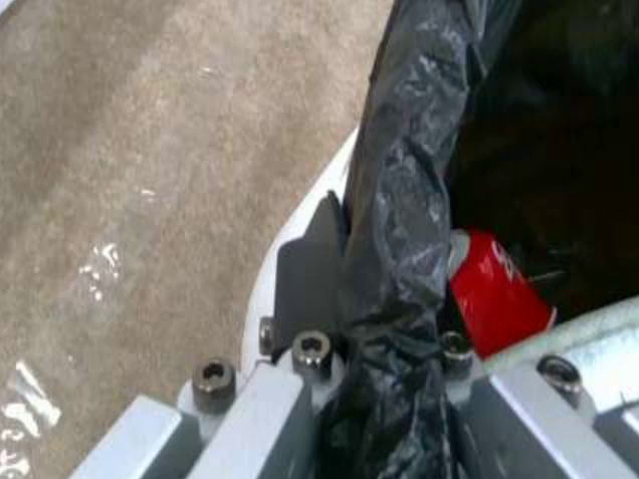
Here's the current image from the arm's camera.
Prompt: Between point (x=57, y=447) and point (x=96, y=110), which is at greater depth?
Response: point (x=96, y=110)

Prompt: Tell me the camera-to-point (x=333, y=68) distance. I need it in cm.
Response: 65.3 cm

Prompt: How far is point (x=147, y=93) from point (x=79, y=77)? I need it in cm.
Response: 7.2 cm

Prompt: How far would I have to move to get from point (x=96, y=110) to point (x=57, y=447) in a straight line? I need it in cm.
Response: 26.7 cm

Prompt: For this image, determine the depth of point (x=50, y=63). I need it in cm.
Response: 52.9 cm

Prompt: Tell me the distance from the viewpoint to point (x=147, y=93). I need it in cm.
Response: 55.0 cm

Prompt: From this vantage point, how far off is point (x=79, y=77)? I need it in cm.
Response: 53.2 cm

